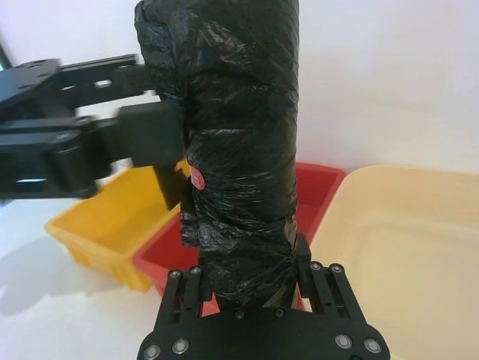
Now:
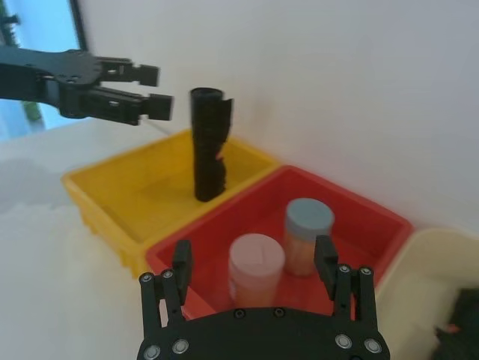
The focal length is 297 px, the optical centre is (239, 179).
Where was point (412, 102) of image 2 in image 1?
[309, 76]
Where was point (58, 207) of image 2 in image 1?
[49, 255]
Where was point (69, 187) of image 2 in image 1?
[53, 231]
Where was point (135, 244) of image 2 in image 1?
[121, 256]
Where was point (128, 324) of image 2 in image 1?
[135, 325]
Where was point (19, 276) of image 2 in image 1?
[29, 320]
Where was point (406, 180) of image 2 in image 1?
[329, 138]
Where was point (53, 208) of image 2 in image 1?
[44, 257]
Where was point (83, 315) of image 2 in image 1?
[95, 331]
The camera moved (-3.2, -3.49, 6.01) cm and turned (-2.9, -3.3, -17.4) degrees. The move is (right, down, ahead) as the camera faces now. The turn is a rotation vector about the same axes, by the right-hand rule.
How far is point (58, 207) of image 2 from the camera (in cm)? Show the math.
Same point in image 1: (49, 255)
Lens distortion: small
Without the rotation = (49, 255) rotated by (2.9, 3.3, 17.4) degrees = (62, 182)
Parallax in y = 182 - 207 = -25 px
Pixels from centre = 182 - 179 = 3 px
Depth = (focal length * move down - pixels from centre * move ahead) / parallax = (297 * (-3.49) - 3 * 6.01) / (-25) = (-1036.53 - 18.03) / (-25) = -1054.56 / (-25) = 42.2 cm
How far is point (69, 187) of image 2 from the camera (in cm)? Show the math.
Same point in image 1: (53, 231)
Lens distortion: small
Without the rotation = (53, 231) rotated by (2.9, 3.3, 17.4) degrees = (72, 161)
Parallax in y = 161 - 187 = -26 px
Pixels from centre = 161 - 179 = -18 px
Depth = (focal length * move down - pixels from centre * move ahead) / parallax = (297 * (-3.49) - (-18) * 6.01) / (-26) = (-1036.53 - (-108.18)) / (-26) = -928.35 / (-26) = 35.7 cm
